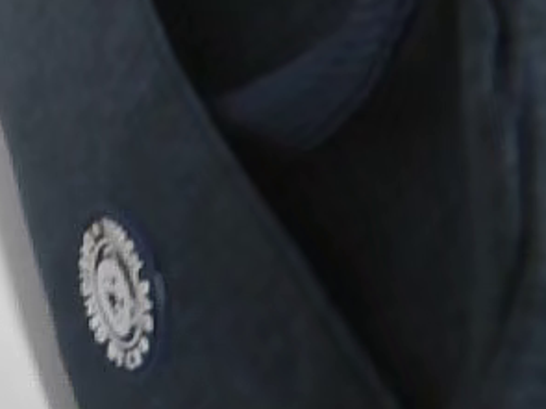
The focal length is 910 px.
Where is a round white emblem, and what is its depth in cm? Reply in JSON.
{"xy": [119, 297], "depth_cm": 21.7}
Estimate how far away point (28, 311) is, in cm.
28.0
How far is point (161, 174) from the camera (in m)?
0.194
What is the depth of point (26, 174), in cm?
25.4
